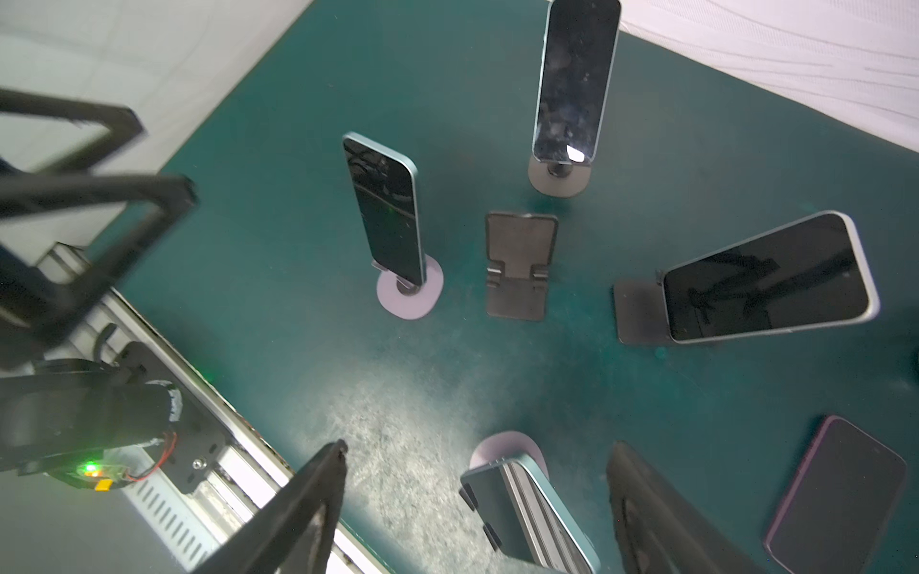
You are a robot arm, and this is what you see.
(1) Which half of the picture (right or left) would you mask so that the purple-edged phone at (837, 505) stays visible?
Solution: left
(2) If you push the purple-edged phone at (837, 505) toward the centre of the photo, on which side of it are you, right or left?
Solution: right
